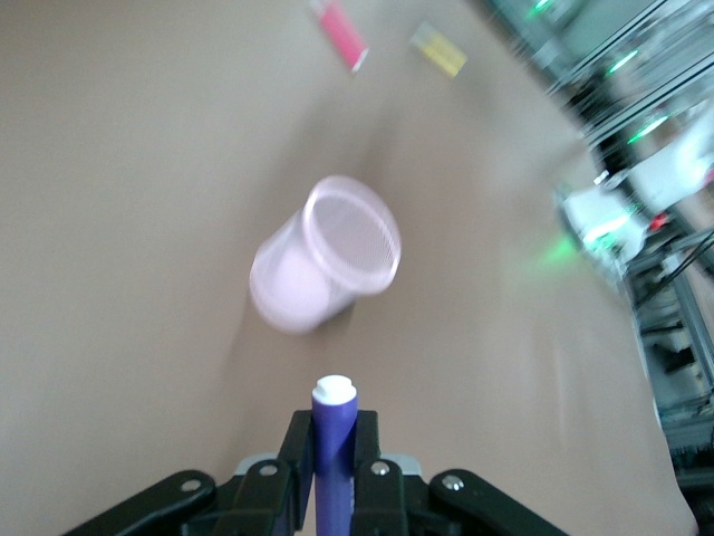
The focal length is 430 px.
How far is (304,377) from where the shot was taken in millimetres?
371

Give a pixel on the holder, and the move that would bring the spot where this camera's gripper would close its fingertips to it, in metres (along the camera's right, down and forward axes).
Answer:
(304, 274), offset (-0.032, -0.061, 0.158)

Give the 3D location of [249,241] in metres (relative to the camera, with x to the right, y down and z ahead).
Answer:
(-0.103, -0.029, 0.401)

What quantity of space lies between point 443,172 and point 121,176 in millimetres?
507

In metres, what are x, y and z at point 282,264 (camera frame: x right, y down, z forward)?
(-0.061, -0.007, 0.339)

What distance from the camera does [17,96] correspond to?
32.6 centimetres

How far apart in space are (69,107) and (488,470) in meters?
0.520

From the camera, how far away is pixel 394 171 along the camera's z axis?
0.624 metres

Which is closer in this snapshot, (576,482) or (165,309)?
(165,309)

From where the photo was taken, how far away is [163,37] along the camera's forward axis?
17.83 inches

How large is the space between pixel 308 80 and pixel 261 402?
17.42 inches

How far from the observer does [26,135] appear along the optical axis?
31.6cm

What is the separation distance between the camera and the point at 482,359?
54.7cm

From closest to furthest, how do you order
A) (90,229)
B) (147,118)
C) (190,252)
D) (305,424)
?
1. (305,424)
2. (90,229)
3. (190,252)
4. (147,118)

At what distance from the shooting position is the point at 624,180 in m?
0.984

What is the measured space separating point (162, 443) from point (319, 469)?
182 mm

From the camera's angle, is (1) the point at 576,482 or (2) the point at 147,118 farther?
(1) the point at 576,482

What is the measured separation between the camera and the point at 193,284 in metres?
0.346
